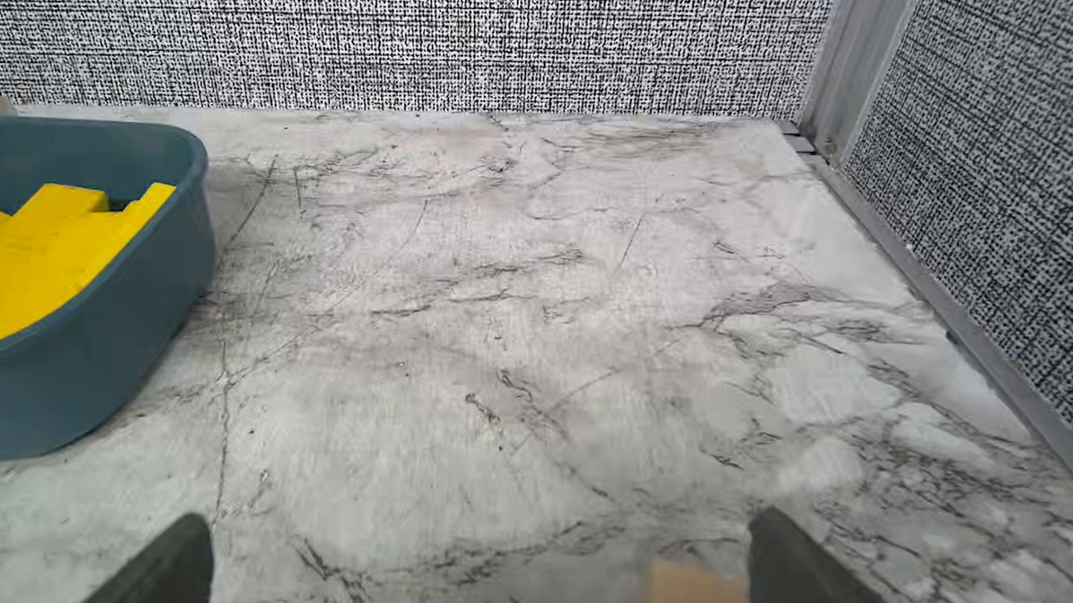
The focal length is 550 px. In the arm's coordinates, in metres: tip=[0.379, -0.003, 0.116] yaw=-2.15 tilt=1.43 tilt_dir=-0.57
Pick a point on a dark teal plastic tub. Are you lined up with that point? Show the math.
Dark teal plastic tub: at (25, 395)
Spot straight below the gripper: below the picture
Gap right in the picture: about -0.163 m
Gap up in the picture: about 0.079 m
Picture right, in the arm's axes = (cos(yaw), sin(yaw)) = (cos(-2.15), sin(-2.15)) = (-0.547, -0.837)
Picture up, in the arm's axes = (-sin(yaw), cos(yaw)) = (0.837, -0.547)
Move = gap right * picture right + gap up * picture up = -0.163 * (-0.547, -0.837) + 0.079 * (0.837, -0.547) = (0.155, 0.093) m
New position = tip + move = (0.379, -0.003) + (0.155, 0.093) = (0.534, 0.090) m
Distance to move = sqrt(0.155^2 + 0.093^2) = 0.181 m
Lined up (within 0.02 m)? 0.181 >= 0.02, so no
